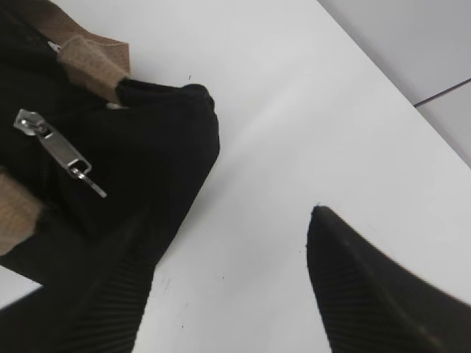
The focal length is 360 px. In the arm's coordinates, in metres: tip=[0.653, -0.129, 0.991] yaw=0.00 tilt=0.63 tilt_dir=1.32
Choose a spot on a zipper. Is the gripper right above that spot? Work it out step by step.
Zipper: pixel (28, 121)
Going straight down, the gripper lands at: (188, 232)
Error right in the image ≈ -0.075 m
Error up in the image ≈ 0.045 m
Image right, in the arm's axes = (cos(yaw), sin(yaw)) = (cos(0.00), sin(0.00)) = (1.000, 0.000)
Image up, in the arm's axes = (-sin(yaw), cos(yaw)) = (0.000, 1.000)
Move = error right · image right + error up · image up = -0.075 · (1.000, 0.000) + 0.045 · (0.000, 1.000) = (-0.075, 0.045) m
New position = tip + move = (0.653, -0.129) + (-0.075, 0.045) = (0.578, -0.084) m
Distance to move = √((-0.075)² + 0.045²) = 0.087 m
Lined up (within 0.02 m)? 0.087 ≥ 0.02, so no
